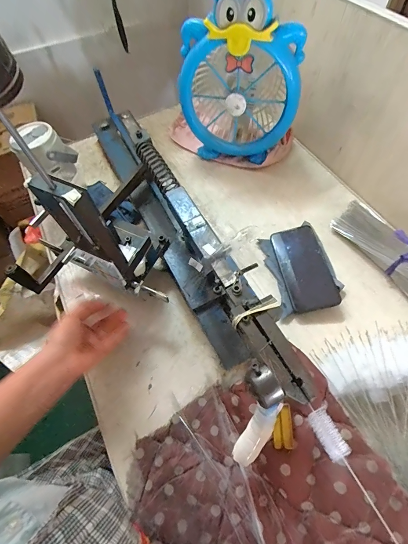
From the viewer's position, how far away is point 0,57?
6.81 inches

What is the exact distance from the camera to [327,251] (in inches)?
21.05

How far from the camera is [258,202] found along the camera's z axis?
0.611 m

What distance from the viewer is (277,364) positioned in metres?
0.297

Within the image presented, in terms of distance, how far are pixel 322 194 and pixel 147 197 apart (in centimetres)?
36.3

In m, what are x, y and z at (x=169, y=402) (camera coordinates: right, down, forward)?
(-0.051, 0.196, 0.437)

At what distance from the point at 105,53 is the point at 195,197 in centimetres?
63.4

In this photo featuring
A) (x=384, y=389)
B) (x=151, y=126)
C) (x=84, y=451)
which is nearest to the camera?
(x=384, y=389)

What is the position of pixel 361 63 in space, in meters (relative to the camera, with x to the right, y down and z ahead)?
(0.257, -0.342, 0.478)

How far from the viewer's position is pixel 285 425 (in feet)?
1.165

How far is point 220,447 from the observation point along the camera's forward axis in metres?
0.393

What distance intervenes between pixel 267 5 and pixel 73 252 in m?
0.459

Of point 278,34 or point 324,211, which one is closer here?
point 278,34

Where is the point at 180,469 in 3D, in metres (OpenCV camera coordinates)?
(-0.030, 0.259, 0.383)

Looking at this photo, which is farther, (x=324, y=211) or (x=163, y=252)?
(x=324, y=211)

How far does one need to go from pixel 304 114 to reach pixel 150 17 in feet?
2.031

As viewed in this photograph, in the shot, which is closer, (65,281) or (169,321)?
(169,321)

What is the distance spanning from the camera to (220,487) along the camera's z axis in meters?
0.372

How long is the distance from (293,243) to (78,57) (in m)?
0.941

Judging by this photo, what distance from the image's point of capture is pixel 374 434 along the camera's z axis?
374 mm

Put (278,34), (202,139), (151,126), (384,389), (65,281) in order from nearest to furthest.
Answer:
(384,389), (278,34), (65,281), (202,139), (151,126)

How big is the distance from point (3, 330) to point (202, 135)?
0.602 meters

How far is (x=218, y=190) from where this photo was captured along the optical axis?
2.081 ft
